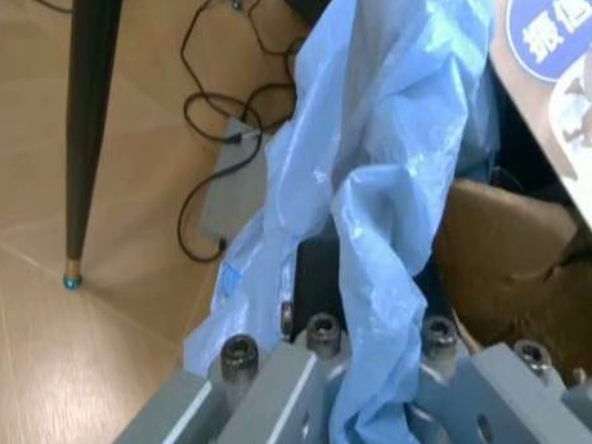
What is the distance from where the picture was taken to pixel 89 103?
0.543 meters

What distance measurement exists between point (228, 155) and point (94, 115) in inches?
19.90

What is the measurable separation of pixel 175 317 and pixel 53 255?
0.855 feet

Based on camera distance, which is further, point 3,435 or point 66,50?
point 66,50

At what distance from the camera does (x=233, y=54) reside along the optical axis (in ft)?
4.010

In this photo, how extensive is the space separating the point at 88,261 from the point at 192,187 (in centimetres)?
25.9

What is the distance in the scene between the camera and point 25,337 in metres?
0.824

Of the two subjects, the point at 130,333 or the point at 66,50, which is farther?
the point at 66,50

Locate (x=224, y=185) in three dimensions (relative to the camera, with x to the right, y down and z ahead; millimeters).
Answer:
(-169, -65, 1024)

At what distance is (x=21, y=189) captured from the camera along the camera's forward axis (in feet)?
3.003

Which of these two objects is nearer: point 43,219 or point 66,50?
point 43,219

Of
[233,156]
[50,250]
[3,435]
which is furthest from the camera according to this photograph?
[233,156]

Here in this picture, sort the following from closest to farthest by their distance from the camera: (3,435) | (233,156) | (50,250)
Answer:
(3,435) < (50,250) < (233,156)

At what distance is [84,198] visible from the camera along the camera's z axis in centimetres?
67.8

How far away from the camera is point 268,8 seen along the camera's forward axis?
132.9 cm

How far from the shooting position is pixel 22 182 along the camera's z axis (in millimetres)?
922

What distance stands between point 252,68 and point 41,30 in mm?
521

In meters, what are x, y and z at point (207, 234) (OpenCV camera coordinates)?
(-0.203, 0.023, 0.998)

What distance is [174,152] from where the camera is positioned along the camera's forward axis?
1.056 metres

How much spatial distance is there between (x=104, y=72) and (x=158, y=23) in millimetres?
723

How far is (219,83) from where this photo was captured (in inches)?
46.16

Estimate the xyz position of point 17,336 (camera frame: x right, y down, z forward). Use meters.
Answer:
(-0.523, 0.162, 0.821)

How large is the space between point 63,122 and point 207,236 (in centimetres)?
37.9
